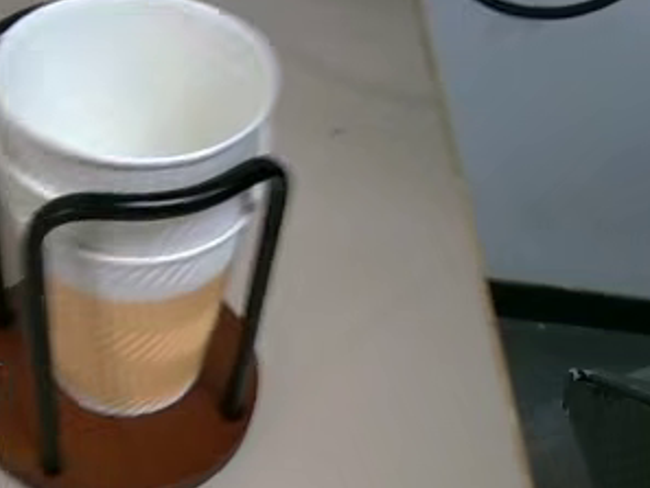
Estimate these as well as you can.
Q1. Please compute the straight-line distance between the paper cups seen at column 134, row 134 and the spot at column 607, row 432.
A1. 192 millimeters.

Q2. The paper cups seen at column 134, row 134 or the spot at column 401, row 362, farther from camera?
A2. The spot at column 401, row 362.

Q3. depth check: the spot at column 607, row 432 vs the spot at column 239, row 451, which is farther
A3. The spot at column 239, row 451.

